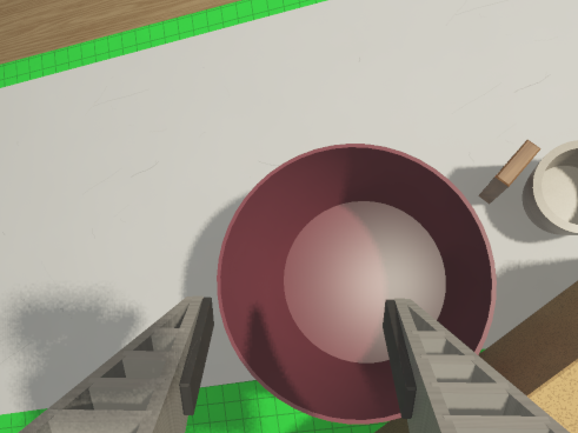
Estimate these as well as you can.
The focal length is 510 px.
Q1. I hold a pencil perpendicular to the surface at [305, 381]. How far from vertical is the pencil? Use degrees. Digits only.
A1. 83

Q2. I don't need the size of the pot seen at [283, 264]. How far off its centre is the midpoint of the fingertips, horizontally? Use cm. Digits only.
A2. 1.2

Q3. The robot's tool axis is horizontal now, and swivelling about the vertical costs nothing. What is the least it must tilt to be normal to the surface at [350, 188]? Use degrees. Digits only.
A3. 10

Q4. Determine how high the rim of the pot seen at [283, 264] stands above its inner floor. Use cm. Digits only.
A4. 8.3

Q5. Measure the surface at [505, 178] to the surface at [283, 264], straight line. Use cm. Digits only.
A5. 13.5

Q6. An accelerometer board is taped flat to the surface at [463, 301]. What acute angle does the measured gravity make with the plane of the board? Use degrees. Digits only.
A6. 9

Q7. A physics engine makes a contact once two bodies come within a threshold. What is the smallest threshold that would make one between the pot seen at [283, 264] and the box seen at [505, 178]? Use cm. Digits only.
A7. 2.6

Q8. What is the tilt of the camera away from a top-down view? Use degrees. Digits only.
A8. 14

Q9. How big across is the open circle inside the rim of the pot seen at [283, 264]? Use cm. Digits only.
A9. 11.7

